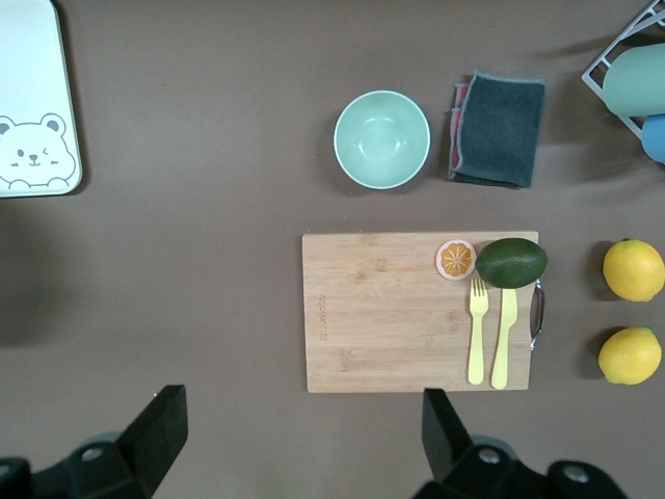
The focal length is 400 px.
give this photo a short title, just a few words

robot gripper over kitchen items

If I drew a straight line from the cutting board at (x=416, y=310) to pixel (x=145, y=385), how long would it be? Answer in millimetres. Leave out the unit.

431

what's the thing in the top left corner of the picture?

it's a white tray-like object with a cartoon bear on it.

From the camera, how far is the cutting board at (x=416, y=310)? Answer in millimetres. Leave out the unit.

577

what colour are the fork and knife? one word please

yellow

